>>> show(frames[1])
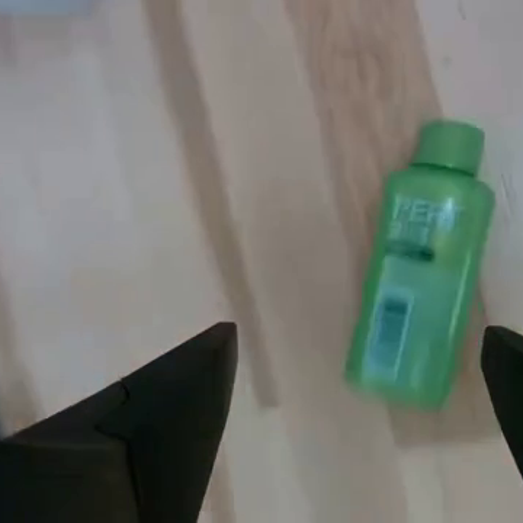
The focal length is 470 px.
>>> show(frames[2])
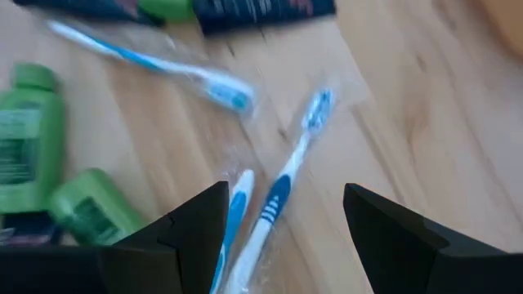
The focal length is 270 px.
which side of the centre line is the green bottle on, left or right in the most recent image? left
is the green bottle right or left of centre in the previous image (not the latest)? right
